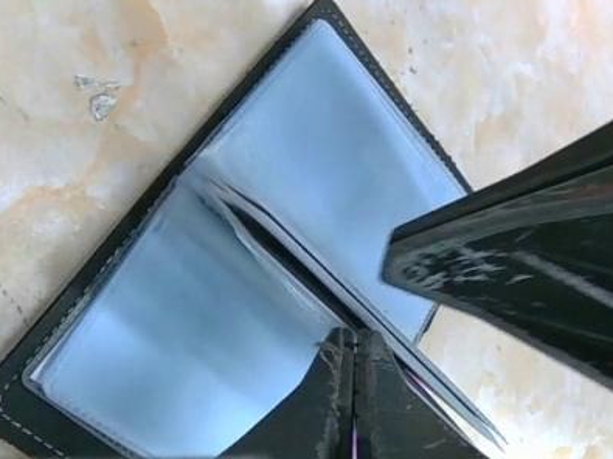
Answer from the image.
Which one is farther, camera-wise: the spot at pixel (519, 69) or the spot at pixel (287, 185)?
spot at pixel (519, 69)
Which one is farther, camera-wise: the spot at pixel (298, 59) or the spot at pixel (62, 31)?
spot at pixel (298, 59)
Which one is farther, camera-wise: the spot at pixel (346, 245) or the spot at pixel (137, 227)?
spot at pixel (346, 245)
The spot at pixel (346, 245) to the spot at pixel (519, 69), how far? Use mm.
142
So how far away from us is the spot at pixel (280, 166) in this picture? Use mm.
200
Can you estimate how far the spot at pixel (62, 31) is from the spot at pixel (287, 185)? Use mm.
71
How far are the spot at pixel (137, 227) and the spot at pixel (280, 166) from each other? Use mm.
46
